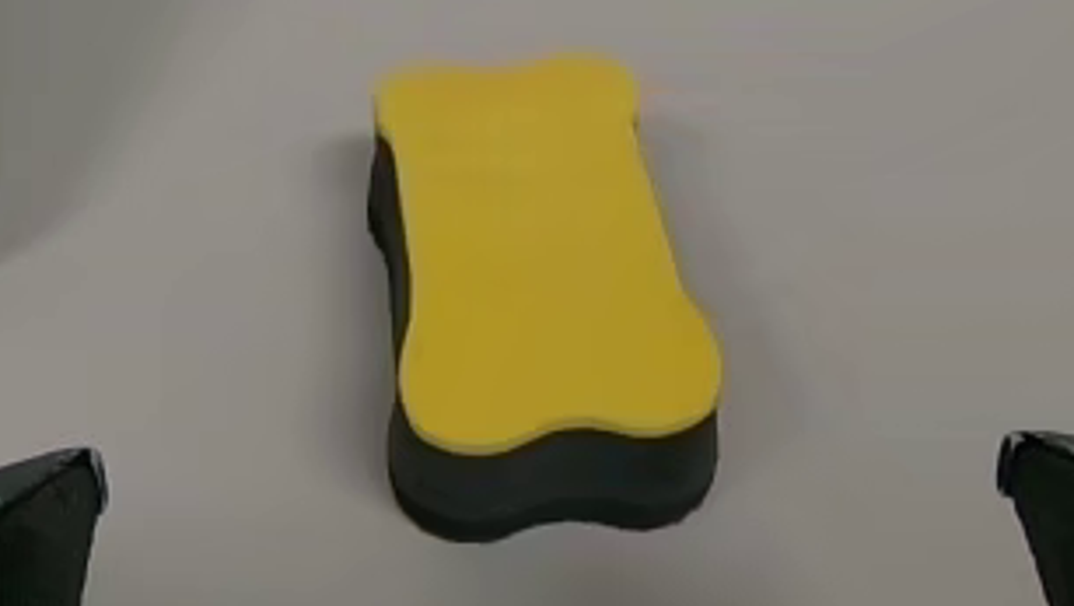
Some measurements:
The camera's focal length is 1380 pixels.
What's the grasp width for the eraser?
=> About 3.4 cm.
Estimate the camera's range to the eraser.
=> About 16.2 cm.
